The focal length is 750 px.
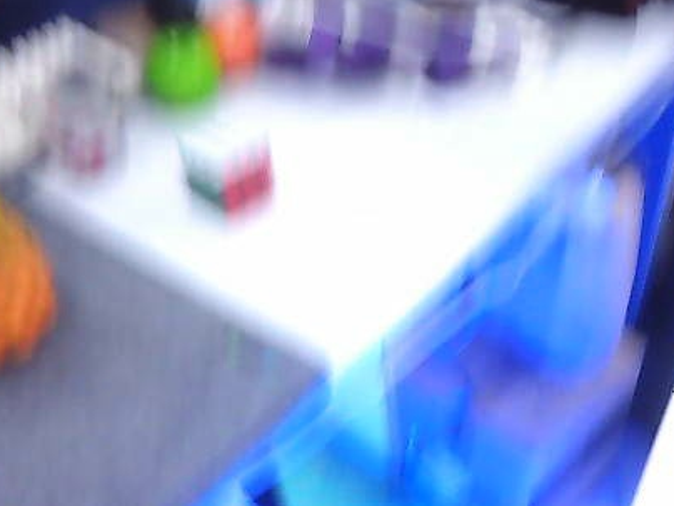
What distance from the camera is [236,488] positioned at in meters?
0.448

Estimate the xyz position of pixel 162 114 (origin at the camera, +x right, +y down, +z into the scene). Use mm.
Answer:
(-189, -150, 823)

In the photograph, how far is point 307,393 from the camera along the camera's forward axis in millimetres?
478

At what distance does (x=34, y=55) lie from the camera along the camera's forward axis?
83.1 centimetres

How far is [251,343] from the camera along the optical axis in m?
0.515

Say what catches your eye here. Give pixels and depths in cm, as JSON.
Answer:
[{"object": "cube", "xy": [229, 171], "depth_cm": 63.4}]

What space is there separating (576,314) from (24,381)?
674mm

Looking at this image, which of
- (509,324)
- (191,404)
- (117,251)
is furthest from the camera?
(509,324)

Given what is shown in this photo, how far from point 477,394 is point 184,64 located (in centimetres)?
57.5

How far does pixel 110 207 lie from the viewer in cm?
69.9

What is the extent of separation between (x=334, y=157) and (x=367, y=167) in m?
0.038

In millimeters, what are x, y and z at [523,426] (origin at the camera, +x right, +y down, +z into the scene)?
(242, 226, 984)

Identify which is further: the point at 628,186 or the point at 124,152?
the point at 628,186

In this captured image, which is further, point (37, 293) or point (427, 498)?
point (427, 498)

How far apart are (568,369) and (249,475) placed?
68.1 centimetres

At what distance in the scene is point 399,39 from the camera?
78.5 centimetres

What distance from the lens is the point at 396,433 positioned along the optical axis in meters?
1.144

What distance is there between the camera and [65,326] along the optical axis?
554 millimetres
